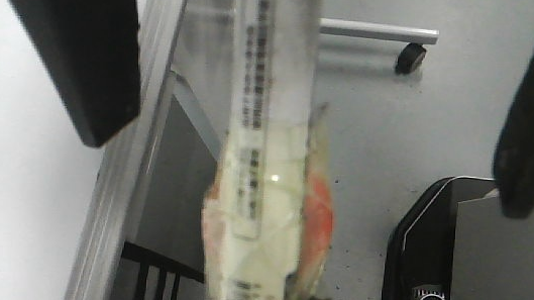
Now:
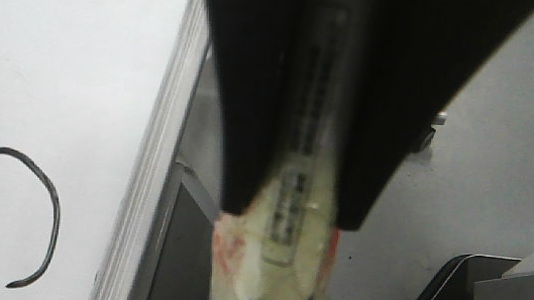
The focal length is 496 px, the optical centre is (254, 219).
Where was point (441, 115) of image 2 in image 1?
[433, 34]
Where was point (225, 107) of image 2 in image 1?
moved
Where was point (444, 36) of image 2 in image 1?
moved
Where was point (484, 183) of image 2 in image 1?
[472, 105]
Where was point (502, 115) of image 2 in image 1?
[494, 34]
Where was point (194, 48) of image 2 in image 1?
out of view
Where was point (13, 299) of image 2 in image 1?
[16, 194]
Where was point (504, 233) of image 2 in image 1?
[488, 156]
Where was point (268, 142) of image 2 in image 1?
moved
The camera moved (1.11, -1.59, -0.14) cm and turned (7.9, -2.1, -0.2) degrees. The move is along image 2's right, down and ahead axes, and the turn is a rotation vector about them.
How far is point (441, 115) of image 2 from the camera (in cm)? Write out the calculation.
Match in image 1: (433, 34)
Lens distortion: small
Corrected for the turn = (433, 34) rotated by (-7.9, 2.1, 0.2) degrees = (447, 107)
Disparity in y = 107 - 115 = -8 px, too small to triangulate
Estimated depth ≈ 104.2 cm
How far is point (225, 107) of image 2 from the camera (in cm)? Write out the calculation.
Match in image 1: it moved, so can't triangulate
Estimated depth ≈ 7.6 cm
